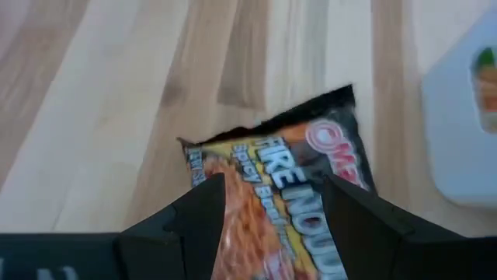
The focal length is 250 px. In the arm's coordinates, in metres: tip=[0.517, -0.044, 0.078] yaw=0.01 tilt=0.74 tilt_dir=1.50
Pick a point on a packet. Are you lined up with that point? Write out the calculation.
Packet: at (280, 183)
Spot straight below the gripper: (265, 197)
Error right in the picture ~ 0.009 m
Error up in the picture ~ 0.009 m
Picture right, in the arm's axes = (cos(yaw), sin(yaw)) = (cos(0.01), sin(0.01)) = (1.000, 0.010)
Picture up, in the arm's axes = (-sin(yaw), cos(yaw)) = (-0.010, 1.000)
Move = error right * picture right + error up * picture up = 0.009 * (1.000, 0.010) + 0.009 * (-0.010, 1.000) = (0.009, 0.009) m
Goal = tip + move = (0.517, -0.044) + (0.009, 0.009) = (0.526, -0.035) m
Distance to move = sqrt(0.009**2 + 0.009**2) = 0.013 m
Lined up (within 0.02 m)? 0.013 < 0.02, so yes
